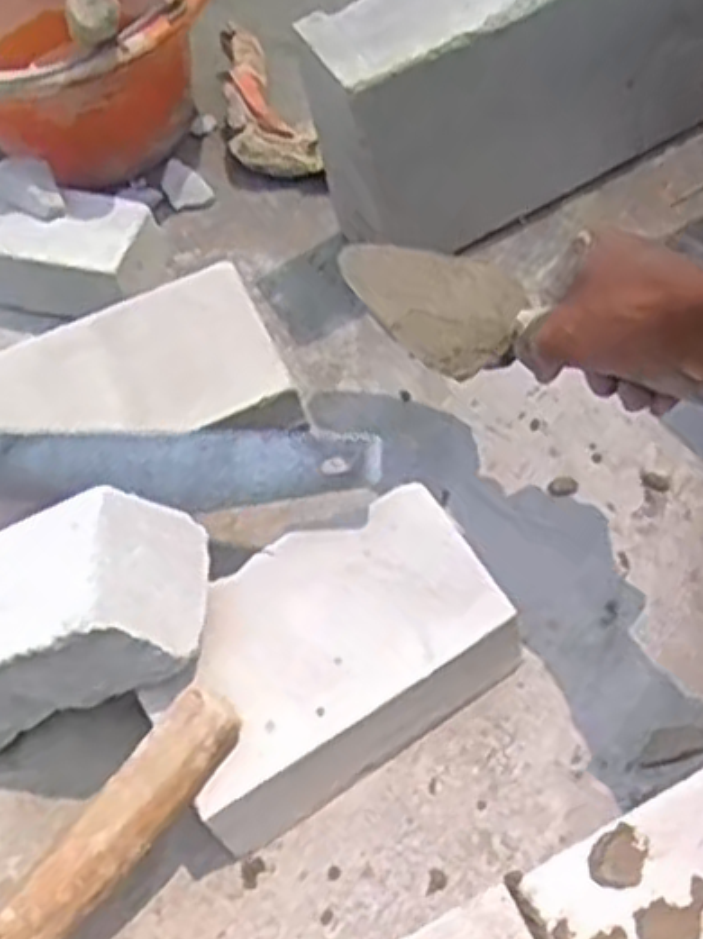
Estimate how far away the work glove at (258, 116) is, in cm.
94.9
